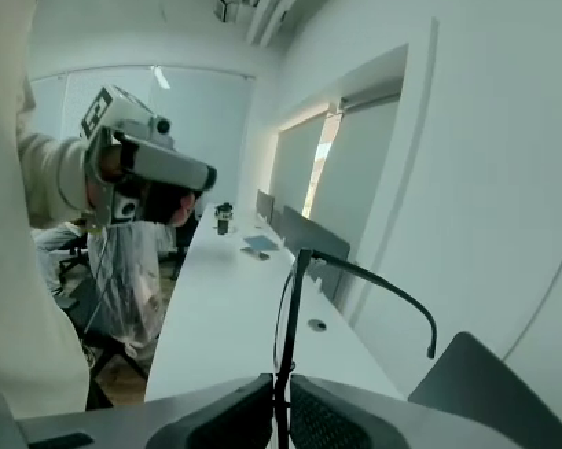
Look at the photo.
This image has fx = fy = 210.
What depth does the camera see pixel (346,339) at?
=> Relative to the camera, pixel (346,339) sits at a depth of 56.4 centimetres.
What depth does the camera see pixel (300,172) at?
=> Relative to the camera, pixel (300,172) sits at a depth of 186.5 centimetres.
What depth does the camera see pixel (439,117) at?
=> Relative to the camera, pixel (439,117) sits at a depth of 51.6 centimetres.
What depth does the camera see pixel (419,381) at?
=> Relative to the camera, pixel (419,381) sits at a depth of 39.8 centimetres.
